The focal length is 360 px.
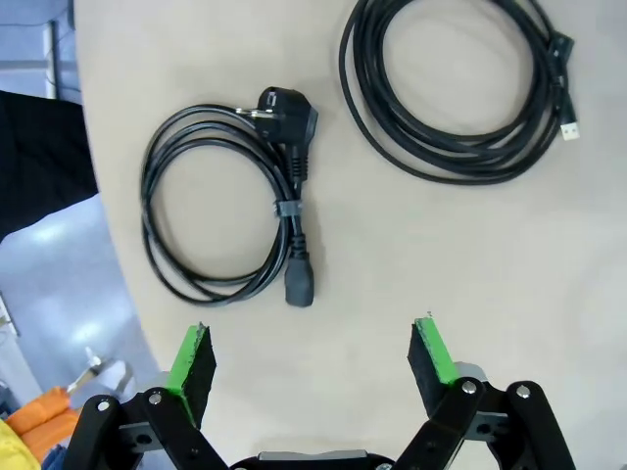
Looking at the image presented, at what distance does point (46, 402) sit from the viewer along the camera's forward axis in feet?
4.81

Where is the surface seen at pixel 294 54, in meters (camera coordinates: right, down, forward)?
(-0.013, -0.136, 0.234)

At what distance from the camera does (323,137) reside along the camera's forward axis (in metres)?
0.25

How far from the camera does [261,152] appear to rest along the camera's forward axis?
0.26 m

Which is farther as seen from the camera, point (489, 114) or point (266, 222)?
point (266, 222)

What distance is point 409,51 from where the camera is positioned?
216 mm

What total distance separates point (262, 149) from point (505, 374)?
28.4 cm

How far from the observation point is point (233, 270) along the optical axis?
0.30m

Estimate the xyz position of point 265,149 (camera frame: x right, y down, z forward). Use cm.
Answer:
(-3.5, -6.8, 25.7)

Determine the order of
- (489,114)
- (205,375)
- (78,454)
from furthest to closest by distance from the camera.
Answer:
(489,114) > (205,375) > (78,454)

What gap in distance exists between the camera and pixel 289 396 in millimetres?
334

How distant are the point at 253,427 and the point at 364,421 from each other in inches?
5.15

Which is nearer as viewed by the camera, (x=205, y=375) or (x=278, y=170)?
(x=205, y=375)

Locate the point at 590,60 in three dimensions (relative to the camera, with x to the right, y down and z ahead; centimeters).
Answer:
(20.6, -13.4, 18.0)

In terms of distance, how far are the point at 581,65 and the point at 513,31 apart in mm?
59

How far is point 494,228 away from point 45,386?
3.39m

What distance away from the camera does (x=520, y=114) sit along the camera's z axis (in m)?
0.20

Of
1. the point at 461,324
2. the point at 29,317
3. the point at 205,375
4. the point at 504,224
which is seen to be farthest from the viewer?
the point at 29,317

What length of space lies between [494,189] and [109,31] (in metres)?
0.36

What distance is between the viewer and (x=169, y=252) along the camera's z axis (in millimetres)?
312

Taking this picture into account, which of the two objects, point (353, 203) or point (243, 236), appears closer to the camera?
point (353, 203)

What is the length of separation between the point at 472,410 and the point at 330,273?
20.0cm

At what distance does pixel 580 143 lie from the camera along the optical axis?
8.00 inches
